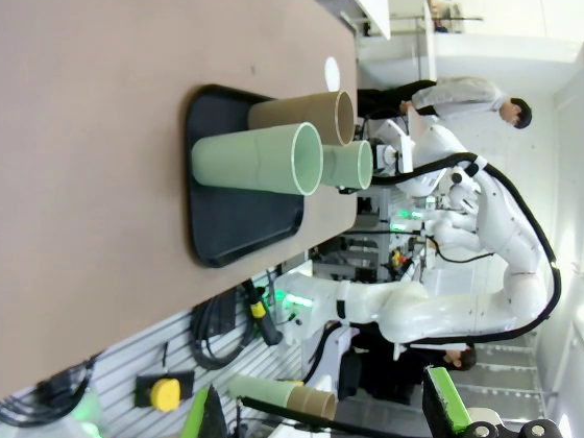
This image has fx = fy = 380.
Seen from the wrist camera, is moving the cup toward the tray at <235, 223> a move to the right or to the left?
left
To place the cup at the tray at <235, 223>, would a person move it down or up in the picture?
down
Is a gripper opening of 3 centimeters wide enough to fit around the pale mint green tapered tumbler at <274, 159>? Answer yes or no.
no
What camera-frame translation would place the cup at <327, 111> exactly where the pale mint green tapered tumbler at <274, 159> is (left/right, up/down, forward/back)? Use cm.
left: 6.8 / down: 9.8 / back: 11.4
